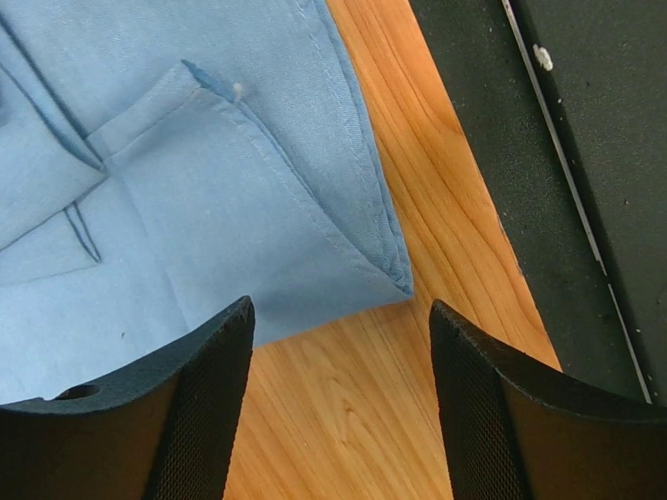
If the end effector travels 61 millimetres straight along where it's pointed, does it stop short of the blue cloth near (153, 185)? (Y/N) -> N.
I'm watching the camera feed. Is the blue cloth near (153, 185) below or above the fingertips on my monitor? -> In the picture, the blue cloth near (153, 185) is above the fingertips.
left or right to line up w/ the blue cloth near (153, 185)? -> To line up with the blue cloth near (153, 185), the gripper must shift left.
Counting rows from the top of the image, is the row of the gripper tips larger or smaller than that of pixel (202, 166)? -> The row number is larger for the gripper tips.
